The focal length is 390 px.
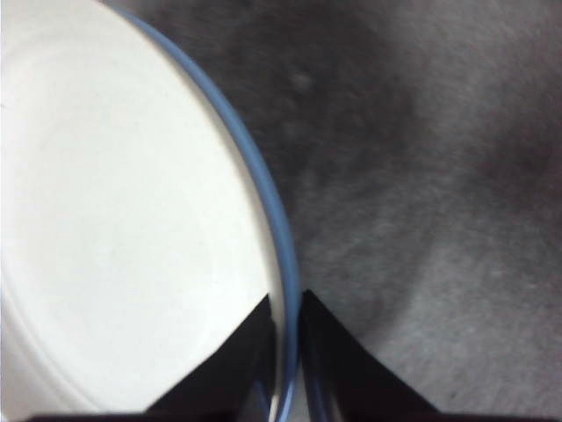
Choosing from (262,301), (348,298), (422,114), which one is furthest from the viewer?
(348,298)

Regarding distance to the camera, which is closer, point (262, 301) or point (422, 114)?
point (262, 301)

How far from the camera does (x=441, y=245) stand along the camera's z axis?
146 millimetres

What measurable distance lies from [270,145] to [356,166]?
0.132 ft

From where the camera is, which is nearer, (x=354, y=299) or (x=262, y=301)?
(x=262, y=301)

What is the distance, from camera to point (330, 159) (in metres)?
0.161

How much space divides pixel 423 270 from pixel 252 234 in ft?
0.216

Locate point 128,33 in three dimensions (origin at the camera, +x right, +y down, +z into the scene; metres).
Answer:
(-0.061, -0.067, 0.152)

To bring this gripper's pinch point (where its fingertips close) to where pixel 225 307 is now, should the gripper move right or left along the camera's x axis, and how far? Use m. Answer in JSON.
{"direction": "left", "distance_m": 0.026}

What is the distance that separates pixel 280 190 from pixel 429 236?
6.5cm

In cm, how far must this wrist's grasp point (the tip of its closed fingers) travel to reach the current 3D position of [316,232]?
5.0

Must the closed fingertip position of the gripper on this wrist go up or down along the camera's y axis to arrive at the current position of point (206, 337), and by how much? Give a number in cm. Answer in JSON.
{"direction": "down", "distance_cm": 2.2}

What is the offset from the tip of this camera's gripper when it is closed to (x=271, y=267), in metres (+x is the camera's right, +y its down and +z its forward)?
(-0.007, -0.009, 0.020)

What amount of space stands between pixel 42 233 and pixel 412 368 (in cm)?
18.2

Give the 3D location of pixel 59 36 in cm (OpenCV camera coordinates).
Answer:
(-9.3, -7.1, 16.2)

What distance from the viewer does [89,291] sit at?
19.1 cm

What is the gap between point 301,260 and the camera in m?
0.173

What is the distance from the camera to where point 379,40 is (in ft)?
0.487

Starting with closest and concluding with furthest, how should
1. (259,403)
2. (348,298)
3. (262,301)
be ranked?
(259,403) → (262,301) → (348,298)

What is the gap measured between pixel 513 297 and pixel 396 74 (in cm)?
8.9

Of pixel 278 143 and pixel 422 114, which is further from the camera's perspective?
pixel 278 143

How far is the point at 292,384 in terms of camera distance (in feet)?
0.371

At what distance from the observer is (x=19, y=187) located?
0.644 feet

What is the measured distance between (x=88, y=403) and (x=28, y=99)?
0.148 m

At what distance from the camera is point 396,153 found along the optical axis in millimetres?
149

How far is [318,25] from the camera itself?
15.7 centimetres

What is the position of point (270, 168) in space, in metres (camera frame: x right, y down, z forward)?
(-0.008, -0.018, 0.175)
